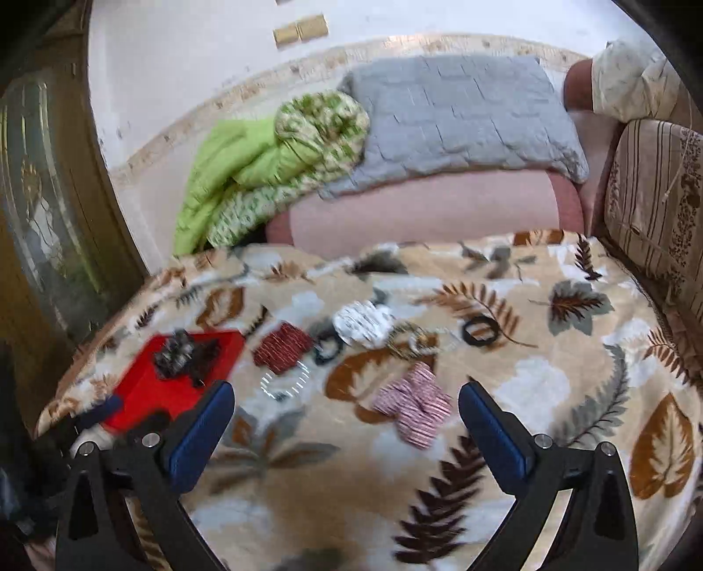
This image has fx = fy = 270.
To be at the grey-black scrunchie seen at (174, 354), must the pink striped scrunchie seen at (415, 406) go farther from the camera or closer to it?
farther
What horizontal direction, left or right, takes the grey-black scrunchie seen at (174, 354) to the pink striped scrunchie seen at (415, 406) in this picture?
right
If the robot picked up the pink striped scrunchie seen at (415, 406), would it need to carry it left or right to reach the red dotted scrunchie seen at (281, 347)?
left
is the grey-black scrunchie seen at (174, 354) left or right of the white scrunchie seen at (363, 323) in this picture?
left
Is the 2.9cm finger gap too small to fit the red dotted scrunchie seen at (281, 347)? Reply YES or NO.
YES
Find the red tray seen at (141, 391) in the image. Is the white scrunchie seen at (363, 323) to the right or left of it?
right
